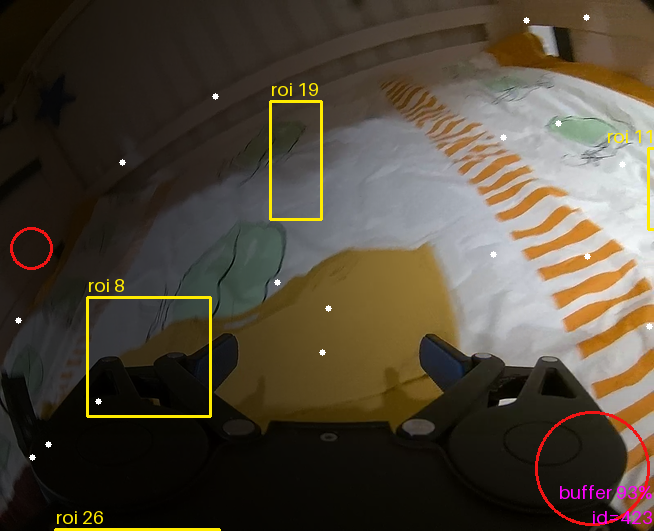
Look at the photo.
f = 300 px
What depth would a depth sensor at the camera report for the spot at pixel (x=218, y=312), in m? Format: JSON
{"estimate_m": 0.363}
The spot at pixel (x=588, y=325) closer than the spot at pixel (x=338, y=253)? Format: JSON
{"estimate": true}
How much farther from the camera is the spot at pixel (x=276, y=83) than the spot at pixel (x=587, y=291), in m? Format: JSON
{"estimate_m": 0.680}
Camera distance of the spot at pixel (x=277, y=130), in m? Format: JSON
{"estimate_m": 0.811}
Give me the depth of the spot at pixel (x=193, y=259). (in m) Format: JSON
{"estimate_m": 0.508}
